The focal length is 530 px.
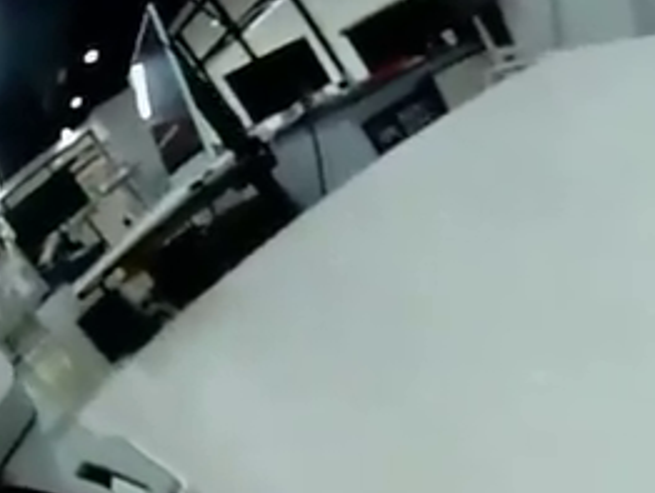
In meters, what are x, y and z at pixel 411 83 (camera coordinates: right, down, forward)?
(0.343, -0.723, 2.209)

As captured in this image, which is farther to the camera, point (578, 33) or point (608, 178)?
point (578, 33)

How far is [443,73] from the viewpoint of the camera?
224.9 cm

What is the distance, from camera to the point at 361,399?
0.255 meters

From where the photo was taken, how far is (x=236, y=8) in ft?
14.445

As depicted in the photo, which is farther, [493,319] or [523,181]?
[523,181]

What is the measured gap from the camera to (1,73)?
3.535 metres

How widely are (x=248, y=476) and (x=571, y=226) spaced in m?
0.240

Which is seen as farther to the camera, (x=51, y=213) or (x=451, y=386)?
(x=51, y=213)

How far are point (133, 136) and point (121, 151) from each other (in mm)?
201

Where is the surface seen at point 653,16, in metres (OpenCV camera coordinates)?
(0.659, -0.557, 0.909)

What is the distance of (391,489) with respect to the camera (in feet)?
0.620

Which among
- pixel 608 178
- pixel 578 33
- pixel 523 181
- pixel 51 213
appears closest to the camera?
pixel 608 178

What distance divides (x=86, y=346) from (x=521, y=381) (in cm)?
394.7

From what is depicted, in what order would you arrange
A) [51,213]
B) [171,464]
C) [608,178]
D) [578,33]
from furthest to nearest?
[51,213] → [578,33] → [608,178] → [171,464]

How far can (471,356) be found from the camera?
23.9cm

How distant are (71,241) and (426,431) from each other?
3963 millimetres

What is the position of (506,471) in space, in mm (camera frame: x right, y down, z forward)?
(64, 77, 167)

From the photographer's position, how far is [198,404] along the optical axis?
0.357 m

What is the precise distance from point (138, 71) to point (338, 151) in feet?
4.660

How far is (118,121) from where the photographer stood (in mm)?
5159

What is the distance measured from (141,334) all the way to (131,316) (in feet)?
0.499

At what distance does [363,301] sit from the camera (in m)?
0.357
